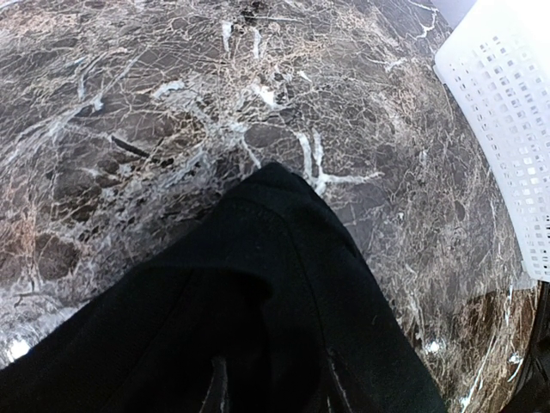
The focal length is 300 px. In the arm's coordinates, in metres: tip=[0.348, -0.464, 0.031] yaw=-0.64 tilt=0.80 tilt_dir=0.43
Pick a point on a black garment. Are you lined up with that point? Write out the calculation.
Black garment: at (262, 313)
Where the gripper would land if lowered straight down: (264, 358)
Error right in the image ≈ -0.001 m
Error up in the image ≈ 0.018 m
Image right, in the arm's axes = (cos(yaw), sin(yaw)) = (cos(-0.64), sin(-0.64)) = (0.802, -0.597)
Image up, in the arm's axes = (-sin(yaw), cos(yaw)) = (0.597, 0.802)
Move = error right × image right + error up × image up = -0.001 × (0.802, -0.597) + 0.018 × (0.597, 0.802) = (0.010, 0.015) m
New position = tip + move = (0.348, -0.464) + (0.010, 0.015) = (0.358, -0.449) m
Distance to move = √(0.010² + 0.015²) = 0.018 m
Lined up (within 0.02 m)? 0.018 < 0.02, so yes
